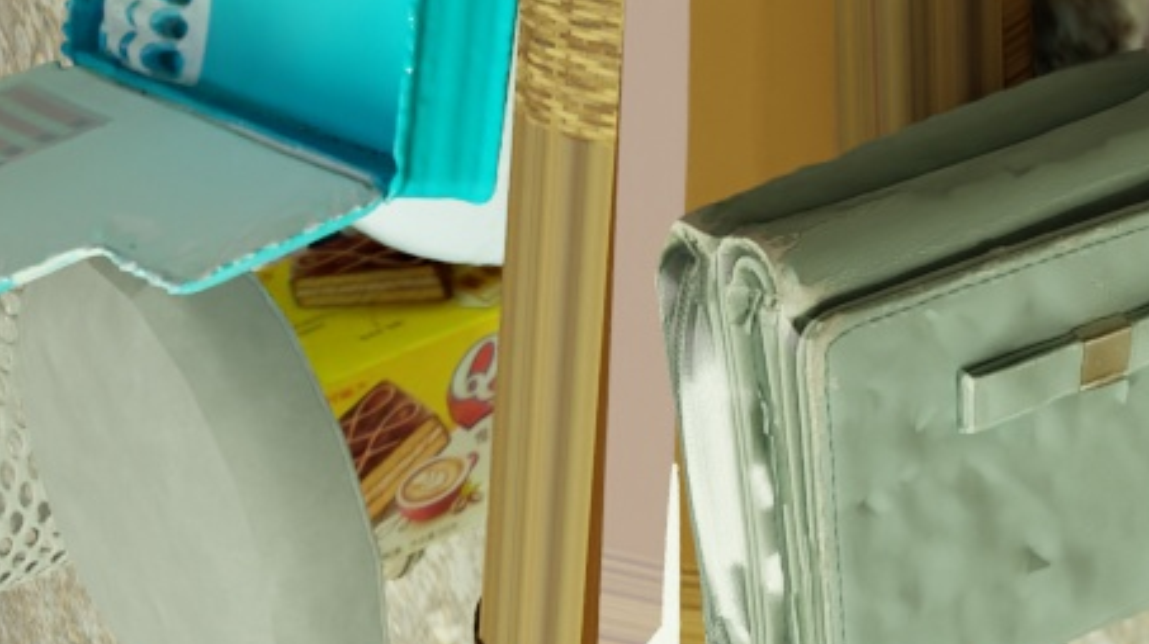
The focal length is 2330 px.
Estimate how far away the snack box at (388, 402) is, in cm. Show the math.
Endpoints: (333, 238), (455, 525)
Actual size ≈ 9.7 cm
Size in the image = √((455 − 333)² + (525 − 238)²) = 312 px
Distance = focal length × actual size / size in the image = 2330 × 9.7 / 312 = 72.4 cm
